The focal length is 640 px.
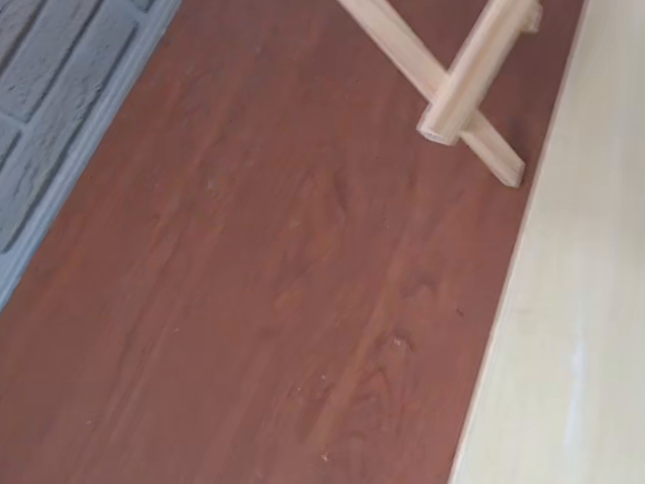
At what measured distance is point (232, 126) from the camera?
1.698 ft

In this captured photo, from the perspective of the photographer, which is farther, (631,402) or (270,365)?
(270,365)

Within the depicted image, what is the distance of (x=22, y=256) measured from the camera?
0.695 meters

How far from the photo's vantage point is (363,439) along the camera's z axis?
1.242ft

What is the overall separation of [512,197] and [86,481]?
333mm

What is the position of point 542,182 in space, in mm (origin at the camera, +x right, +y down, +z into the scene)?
(133, -34, 369)

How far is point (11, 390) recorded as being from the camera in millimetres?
544

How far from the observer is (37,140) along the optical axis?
2.263ft

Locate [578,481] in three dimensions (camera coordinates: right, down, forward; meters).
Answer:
(0.126, 0.108, 0.310)

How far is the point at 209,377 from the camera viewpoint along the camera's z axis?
17.69 inches

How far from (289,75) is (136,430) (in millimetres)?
259

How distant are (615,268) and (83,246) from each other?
0.409 meters

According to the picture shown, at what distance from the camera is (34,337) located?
1.811ft

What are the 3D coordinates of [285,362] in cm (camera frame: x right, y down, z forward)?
(-2.0, 6.8, 42.2)

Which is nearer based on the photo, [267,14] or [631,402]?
[631,402]

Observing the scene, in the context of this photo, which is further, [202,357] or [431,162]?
[202,357]

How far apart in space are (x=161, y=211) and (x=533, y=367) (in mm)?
310

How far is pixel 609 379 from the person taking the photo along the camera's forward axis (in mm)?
316

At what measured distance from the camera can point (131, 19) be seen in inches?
28.28

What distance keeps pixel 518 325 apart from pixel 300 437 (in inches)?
5.67

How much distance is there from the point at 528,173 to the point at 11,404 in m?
0.416

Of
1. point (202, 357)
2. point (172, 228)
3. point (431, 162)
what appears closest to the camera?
point (431, 162)

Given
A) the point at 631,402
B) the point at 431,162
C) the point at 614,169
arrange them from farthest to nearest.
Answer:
the point at 431,162 > the point at 614,169 > the point at 631,402
